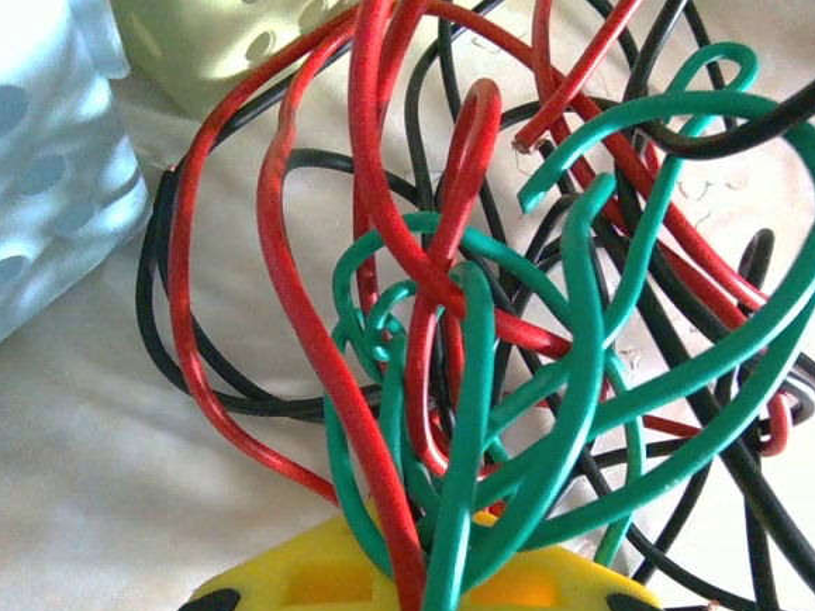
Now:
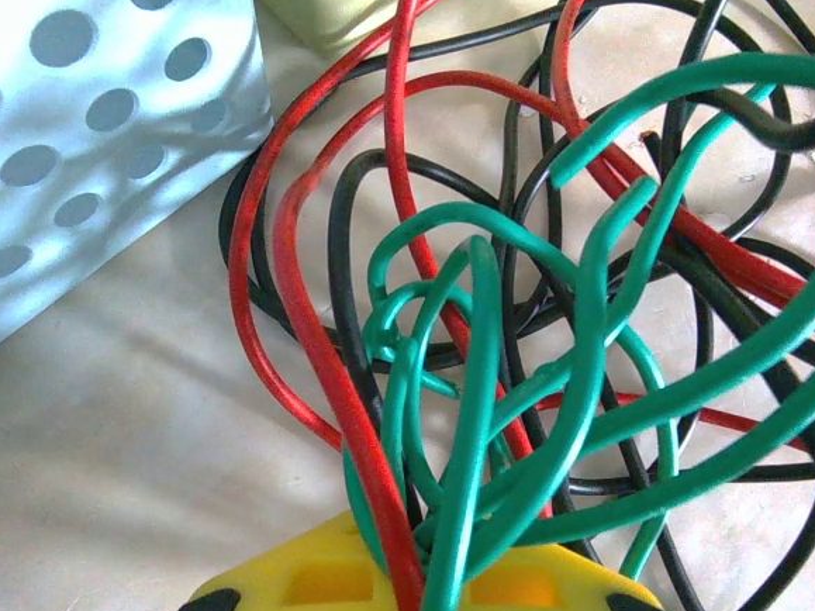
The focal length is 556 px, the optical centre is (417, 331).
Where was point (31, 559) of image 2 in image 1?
out of view
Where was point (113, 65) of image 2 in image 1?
out of view
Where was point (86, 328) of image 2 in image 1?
out of view
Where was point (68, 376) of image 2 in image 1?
out of view
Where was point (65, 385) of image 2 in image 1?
out of view
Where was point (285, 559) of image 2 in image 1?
on the gripper
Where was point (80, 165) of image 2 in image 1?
out of view
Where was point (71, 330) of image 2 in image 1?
out of view
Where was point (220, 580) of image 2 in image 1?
on the gripper
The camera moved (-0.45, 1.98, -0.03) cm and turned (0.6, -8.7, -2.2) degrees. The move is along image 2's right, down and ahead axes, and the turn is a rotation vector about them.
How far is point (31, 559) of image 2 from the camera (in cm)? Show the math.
Same point in image 1: out of view, so can't triangulate
Depth ≈ 10.3 cm
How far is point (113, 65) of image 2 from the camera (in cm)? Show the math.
Same point in image 1: out of view, so can't triangulate
Depth ≈ 7.9 cm
